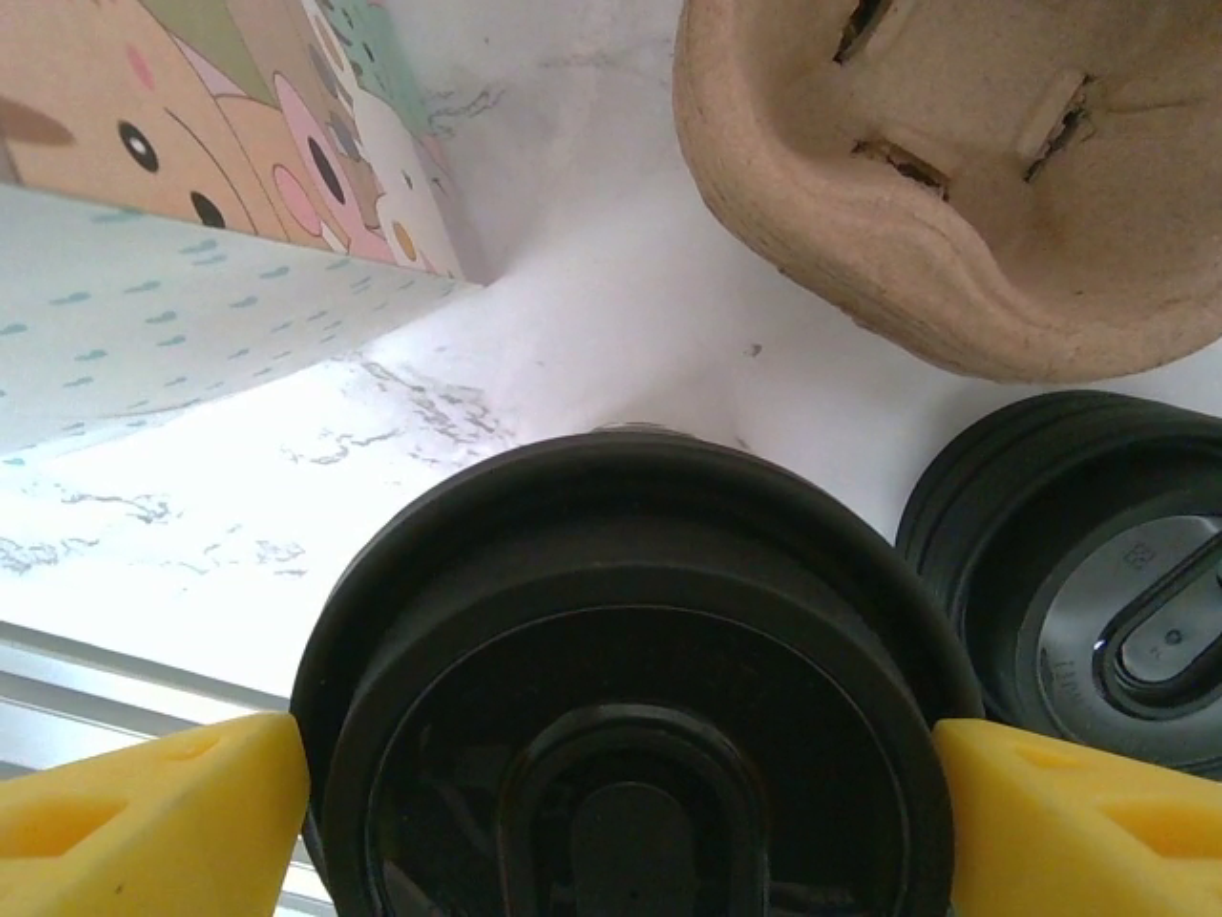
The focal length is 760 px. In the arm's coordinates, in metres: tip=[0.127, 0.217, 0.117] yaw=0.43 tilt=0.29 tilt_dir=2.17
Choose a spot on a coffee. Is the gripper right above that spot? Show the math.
Coffee: pixel (631, 765)
Where the gripper would land: (614, 750)
Offset right in the picture: about 0.002 m
Offset up in the picture: about 0.007 m
Picture right, in the arm's axes = (cos(yaw), sin(yaw)) = (cos(0.43), sin(0.43)) = (0.909, 0.417)
Picture up, in the arm's axes = (-sin(yaw), cos(yaw)) = (-0.417, 0.909)
Move = offset right * picture right + offset up * picture up = 0.002 * (0.909, 0.417) + 0.007 * (-0.417, 0.909) = (-0.001, 0.007) m
Target = tip + move = (0.127, 0.217) + (-0.001, 0.007) = (0.126, 0.224) m
Distance to move = sqrt((-0.001)^2 + 0.007^2) = 0.007 m
Lined up (within 0.02 m)? 0.007 < 0.02, so yes
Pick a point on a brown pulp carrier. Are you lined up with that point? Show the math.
Brown pulp carrier: pixel (955, 172)
Where the gripper would land: (614, 750)
Offset right in the picture: about 0.061 m
Offset up in the picture: about 0.081 m
Picture right, in the arm's axes = (cos(yaw), sin(yaw)) = (cos(0.43), sin(0.43)) = (0.909, 0.417)
Picture up, in the arm's axes = (-sin(yaw), cos(yaw)) = (-0.417, 0.909)
Move = offset right * picture right + offset up * picture up = 0.061 * (0.909, 0.417) + 0.081 * (-0.417, 0.909) = (0.022, 0.099) m
Target = tip + move = (0.127, 0.217) + (0.022, 0.099) = (0.149, 0.316) m
Distance to move = sqrt(0.022^2 + 0.099^2) = 0.101 m
Lined up (within 0.02 m)? 0.101 >= 0.02, so no
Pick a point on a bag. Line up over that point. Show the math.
Bag: pixel (172, 287)
Where the gripper would land: (614, 750)
Offset right in the picture: about -0.044 m
Offset up in the picture: about 0.055 m
Picture right, in the arm's axes = (cos(yaw), sin(yaw)) = (cos(0.43), sin(0.43)) = (0.909, 0.417)
Picture up, in the arm's axes = (-sin(yaw), cos(yaw)) = (-0.417, 0.909)
Move = offset right * picture right + offset up * picture up = -0.044 * (0.909, 0.417) + 0.055 * (-0.417, 0.909) = (-0.063, 0.032) m
Target = tip + move = (0.127, 0.217) + (-0.063, 0.032) = (0.064, 0.249) m
Distance to move = sqrt((-0.063)^2 + 0.032^2) = 0.071 m
Lined up to begin with (within 0.02 m)? 0.071 >= 0.02, so no
